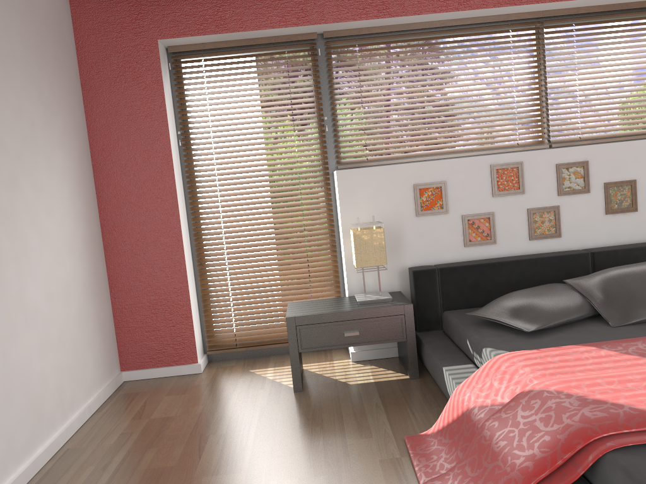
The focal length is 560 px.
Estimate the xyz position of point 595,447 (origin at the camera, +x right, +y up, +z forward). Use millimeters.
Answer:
(757, -572, 1553)

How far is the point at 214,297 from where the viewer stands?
3744mm

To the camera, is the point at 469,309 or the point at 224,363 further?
the point at 224,363

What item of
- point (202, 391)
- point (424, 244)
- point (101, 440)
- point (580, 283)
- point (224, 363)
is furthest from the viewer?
point (224, 363)

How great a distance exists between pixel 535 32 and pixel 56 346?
345 centimetres

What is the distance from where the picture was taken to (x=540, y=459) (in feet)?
5.30

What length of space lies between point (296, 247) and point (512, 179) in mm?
1438

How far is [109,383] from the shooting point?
338 centimetres

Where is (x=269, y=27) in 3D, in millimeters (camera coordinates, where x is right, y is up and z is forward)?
(-331, 1317, 3429)

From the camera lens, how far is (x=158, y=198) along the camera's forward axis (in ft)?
11.5

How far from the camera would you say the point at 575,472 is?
5.06 ft

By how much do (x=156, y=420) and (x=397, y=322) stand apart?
1.37 metres

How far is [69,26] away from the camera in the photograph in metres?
3.35

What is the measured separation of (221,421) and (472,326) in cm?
137

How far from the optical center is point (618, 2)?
361 cm

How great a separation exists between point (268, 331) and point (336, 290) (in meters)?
0.54

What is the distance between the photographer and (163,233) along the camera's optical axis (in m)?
3.53

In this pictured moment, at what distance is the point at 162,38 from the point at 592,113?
285 cm

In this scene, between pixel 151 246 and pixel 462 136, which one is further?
pixel 462 136

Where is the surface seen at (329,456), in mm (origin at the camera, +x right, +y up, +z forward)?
(27, -887, 2310)

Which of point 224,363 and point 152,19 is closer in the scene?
point 152,19

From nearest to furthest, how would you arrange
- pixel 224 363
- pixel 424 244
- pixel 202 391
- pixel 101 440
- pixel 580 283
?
pixel 101 440 < pixel 580 283 < pixel 202 391 < pixel 424 244 < pixel 224 363

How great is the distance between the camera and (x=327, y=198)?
12.3 ft
